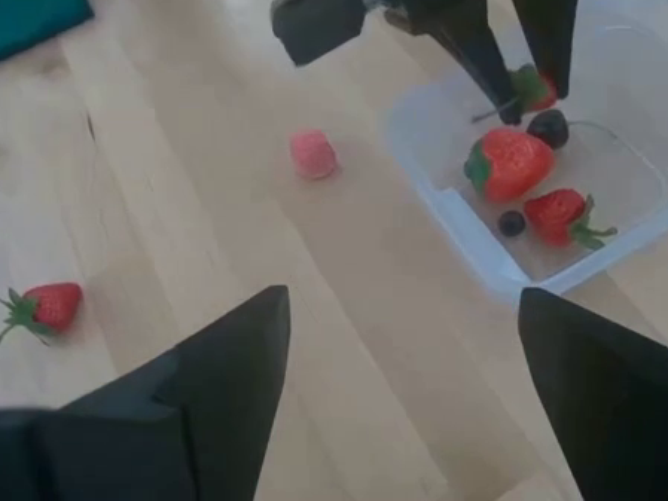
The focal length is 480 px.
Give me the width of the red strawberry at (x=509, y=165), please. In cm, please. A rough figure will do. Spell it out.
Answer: four centimetres
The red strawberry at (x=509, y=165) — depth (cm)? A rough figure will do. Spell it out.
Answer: twenty-eight centimetres
